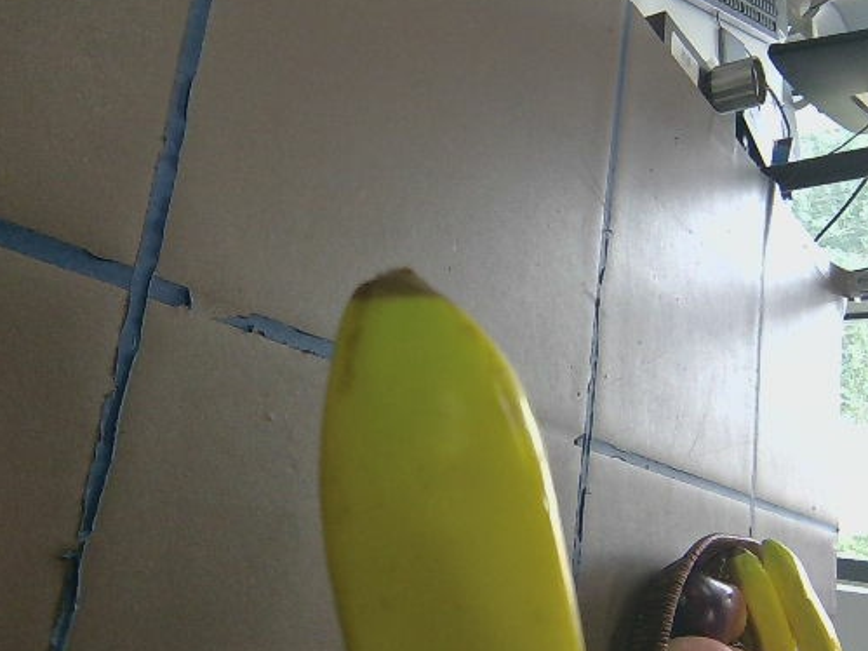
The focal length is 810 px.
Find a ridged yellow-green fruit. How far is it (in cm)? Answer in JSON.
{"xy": [439, 509], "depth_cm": 13.5}
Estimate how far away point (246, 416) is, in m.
0.38
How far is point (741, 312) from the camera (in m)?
0.92
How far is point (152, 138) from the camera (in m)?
0.34
